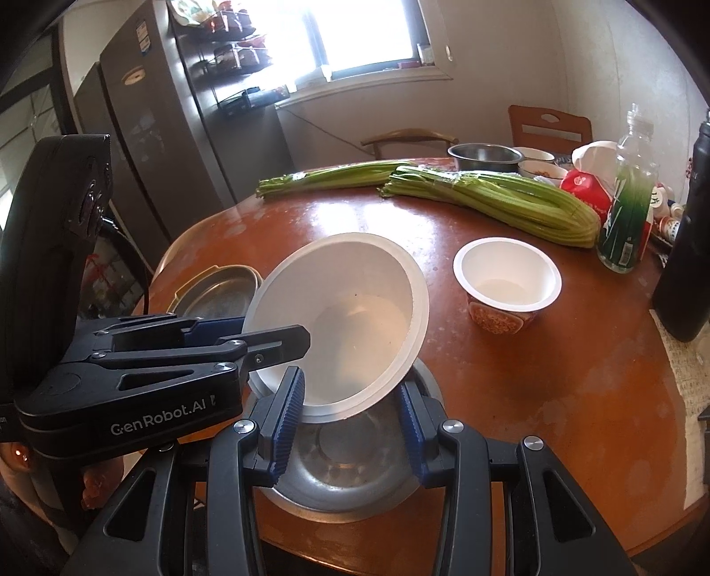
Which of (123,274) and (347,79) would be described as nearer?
(347,79)

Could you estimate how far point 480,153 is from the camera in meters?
0.493

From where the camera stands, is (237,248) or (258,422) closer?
(258,422)

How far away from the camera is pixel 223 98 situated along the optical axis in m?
0.809

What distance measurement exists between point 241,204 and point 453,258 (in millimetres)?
606

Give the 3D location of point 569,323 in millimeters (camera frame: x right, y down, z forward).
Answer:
(231, 22, 220)

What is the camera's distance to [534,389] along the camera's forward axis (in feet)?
0.620

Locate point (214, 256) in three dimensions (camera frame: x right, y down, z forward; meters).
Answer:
(-0.274, -0.095, 0.497)

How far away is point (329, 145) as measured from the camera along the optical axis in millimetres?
1299

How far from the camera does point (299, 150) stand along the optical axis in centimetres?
134.7

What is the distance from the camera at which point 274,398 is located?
0.307ft

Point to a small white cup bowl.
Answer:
(506, 284)

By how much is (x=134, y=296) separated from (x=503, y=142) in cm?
246.3

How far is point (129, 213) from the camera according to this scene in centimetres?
111.6

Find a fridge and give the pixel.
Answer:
(178, 146)

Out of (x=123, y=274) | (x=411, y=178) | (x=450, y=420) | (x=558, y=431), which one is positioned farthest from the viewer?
(x=123, y=274)

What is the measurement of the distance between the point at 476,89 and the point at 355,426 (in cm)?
143.8

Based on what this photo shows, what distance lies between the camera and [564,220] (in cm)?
27.6

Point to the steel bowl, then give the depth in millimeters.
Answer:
(342, 470), 182 millimeters

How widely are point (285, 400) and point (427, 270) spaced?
273 mm
